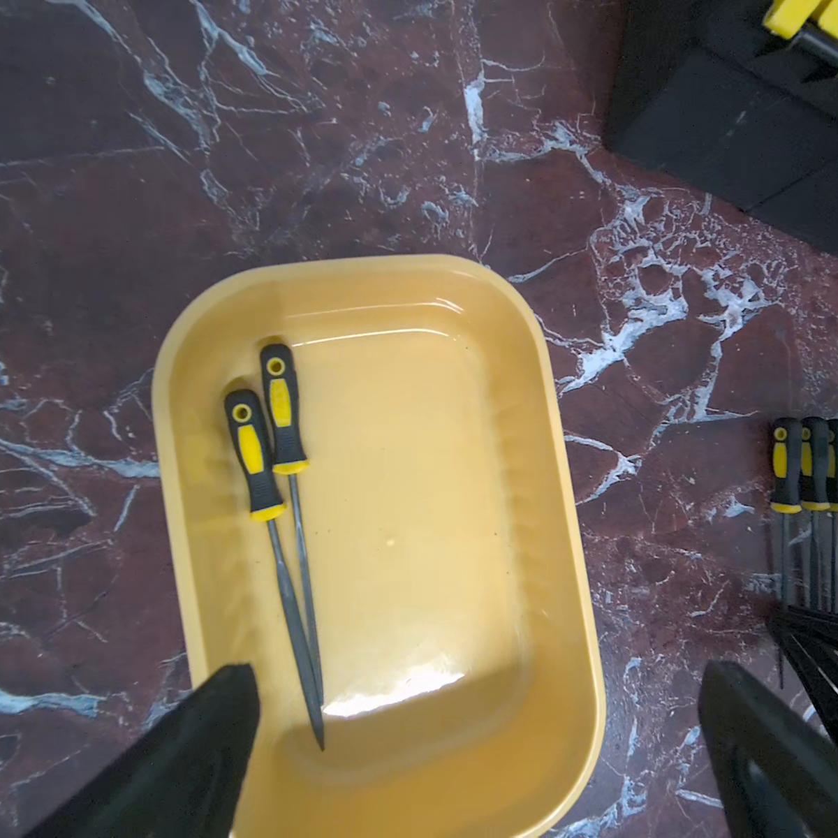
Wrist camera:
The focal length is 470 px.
<question>How far ahead of the fingertips, in the direction they point, is the thin grey shaft at (308, 600)?</question>
<answer>About 4.4 inches.</answer>
<question>is the thin grey shaft at (308, 600) more right than the gripper fingers</question>
<answer>Nope.</answer>
